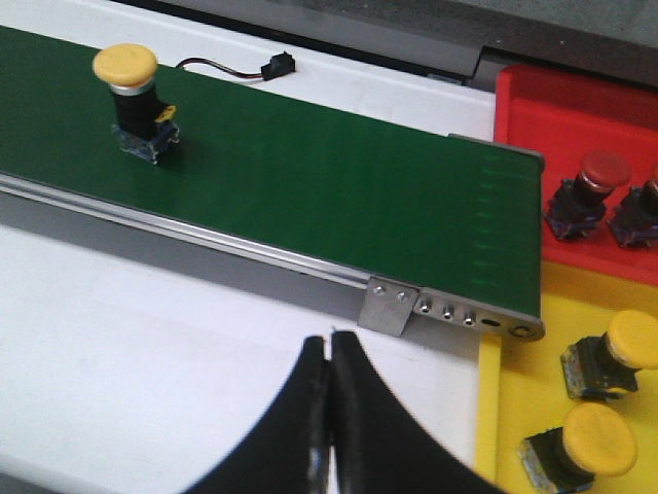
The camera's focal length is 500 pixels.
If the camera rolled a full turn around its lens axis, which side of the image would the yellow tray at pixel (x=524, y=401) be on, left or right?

right

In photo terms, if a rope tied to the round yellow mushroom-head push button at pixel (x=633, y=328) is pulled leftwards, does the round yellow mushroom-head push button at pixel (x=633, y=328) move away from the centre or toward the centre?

toward the centre

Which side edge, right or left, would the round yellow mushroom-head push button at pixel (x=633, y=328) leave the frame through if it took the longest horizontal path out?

left

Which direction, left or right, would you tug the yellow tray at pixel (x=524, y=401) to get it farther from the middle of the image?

right

